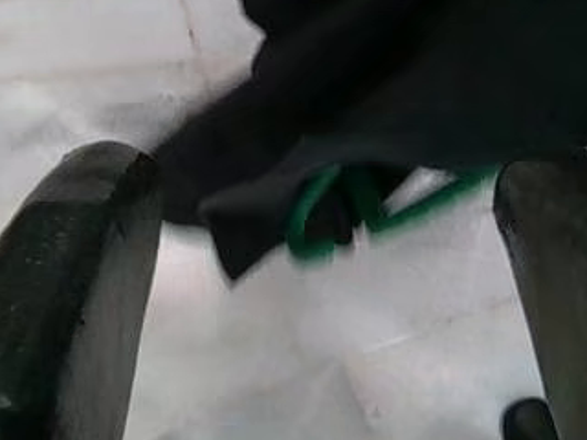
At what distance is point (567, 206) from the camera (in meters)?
0.084

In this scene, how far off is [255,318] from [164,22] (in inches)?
14.12

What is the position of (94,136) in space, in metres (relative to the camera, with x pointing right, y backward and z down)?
(-0.216, -0.804, -0.091)

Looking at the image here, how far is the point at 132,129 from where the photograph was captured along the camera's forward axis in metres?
0.812

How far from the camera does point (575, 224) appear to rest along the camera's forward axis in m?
0.081

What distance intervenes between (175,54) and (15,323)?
2.680 feet

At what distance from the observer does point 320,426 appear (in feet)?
2.438

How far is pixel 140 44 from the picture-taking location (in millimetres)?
844

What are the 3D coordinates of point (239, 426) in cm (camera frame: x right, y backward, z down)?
(-5.1, -73.7, 19.5)

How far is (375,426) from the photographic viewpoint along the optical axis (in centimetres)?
74.6

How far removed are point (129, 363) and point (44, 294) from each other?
0.076 feet

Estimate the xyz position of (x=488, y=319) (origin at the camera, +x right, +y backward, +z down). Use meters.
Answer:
(0.202, -0.788, 0.101)

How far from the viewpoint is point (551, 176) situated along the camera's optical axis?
90 mm

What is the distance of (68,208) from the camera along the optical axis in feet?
0.241

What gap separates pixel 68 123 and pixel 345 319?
0.364 meters

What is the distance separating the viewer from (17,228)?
2.85 inches

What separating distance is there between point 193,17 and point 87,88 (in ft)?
0.498
